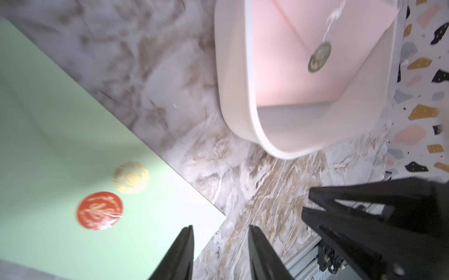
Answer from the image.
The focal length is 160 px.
How far does the light green envelope at pixel (72, 145) sit to either side of the jaws?
A) left: 103 mm
B) right: 103 mm
Answer:
A) left: 103 mm
Which way, and how far, should the hand shift sideways to be centered on the pink envelope at pixel (291, 60)?
A) right: 72 mm
B) left: 72 mm
Answer:
A) right: 72 mm
How far do you have to raise or lower the gripper, in its own frame, to point straight at the light green envelope at pixel (72, 145)?
A) up: 39 mm
B) down: 39 mm
Answer:
A) up: 39 mm
Estimate how much forward motion is left before the fingertips draw even with the light green envelope at pixel (72, 145).
A) 66 mm
B) 34 mm
C) 17 mm
Answer:
B) 34 mm
